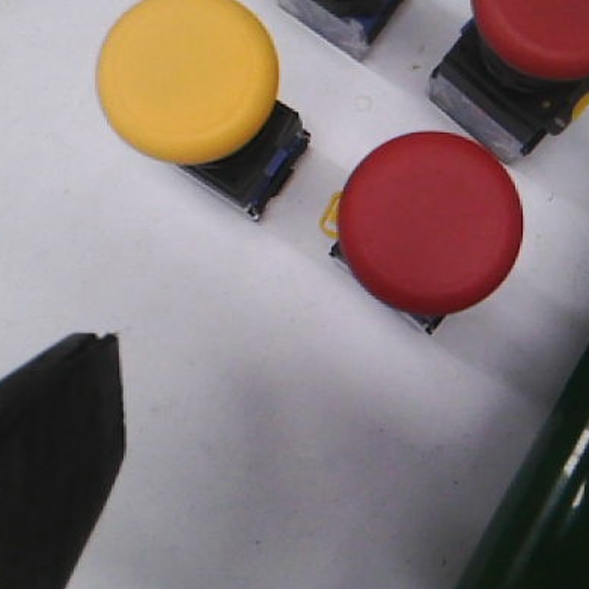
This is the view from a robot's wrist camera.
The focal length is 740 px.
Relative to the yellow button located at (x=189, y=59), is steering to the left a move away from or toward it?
toward
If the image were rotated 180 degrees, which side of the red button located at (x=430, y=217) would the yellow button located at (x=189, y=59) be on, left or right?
right
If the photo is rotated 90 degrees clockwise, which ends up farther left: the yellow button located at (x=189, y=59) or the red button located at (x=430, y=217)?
the red button
